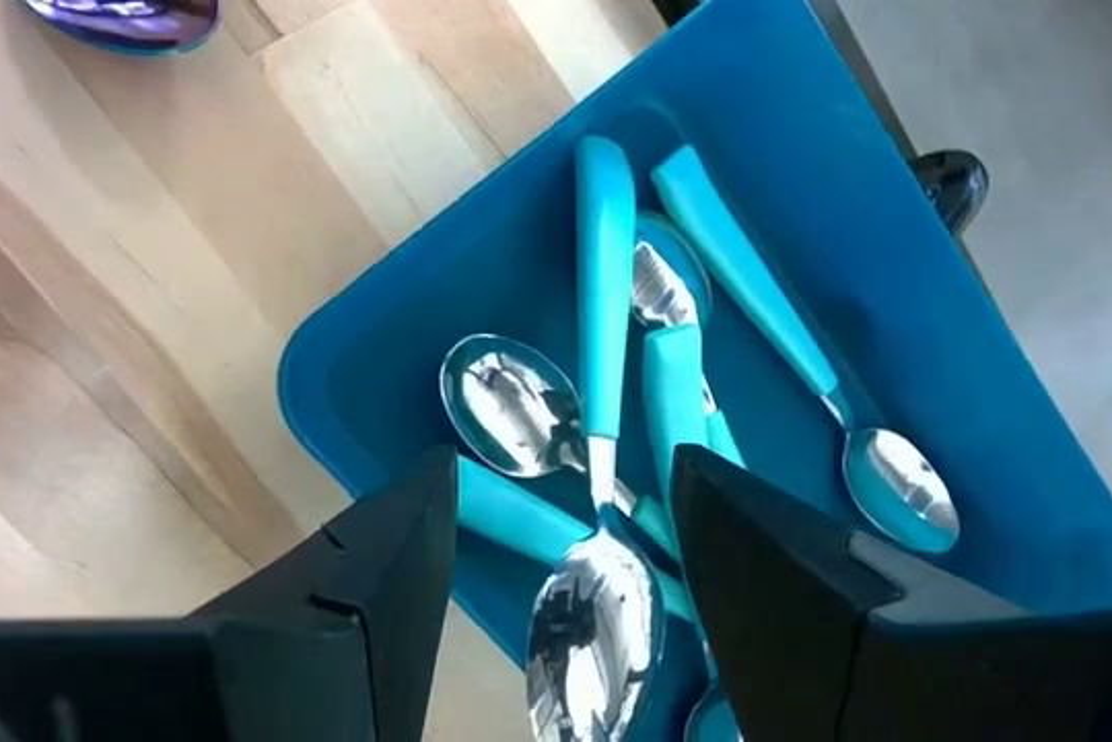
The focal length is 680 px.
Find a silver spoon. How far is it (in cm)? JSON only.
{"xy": [505, 390], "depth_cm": 20.3}
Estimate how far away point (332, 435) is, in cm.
20.5
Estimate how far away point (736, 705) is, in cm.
8.6
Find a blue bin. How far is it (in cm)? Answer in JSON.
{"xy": [738, 89], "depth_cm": 22.8}
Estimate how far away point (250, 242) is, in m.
0.204
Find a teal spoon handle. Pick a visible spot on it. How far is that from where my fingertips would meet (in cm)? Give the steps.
Where the fingertips would meet: pixel (583, 483), depth ≈ 10.9 cm
Teal spoon handle: pixel (697, 209), depth ≈ 23.5 cm
Ahead = object depth - fingertip depth = 23.5 - 10.9 = 12.6 cm
Right of the fingertips ≈ 5.2 cm
Down from the fingertips ≈ -7.4 cm
Distance = √(ahead² + right² + down²) = √(12.6² + 5.2² + (-7.4)²) = 15.5 cm
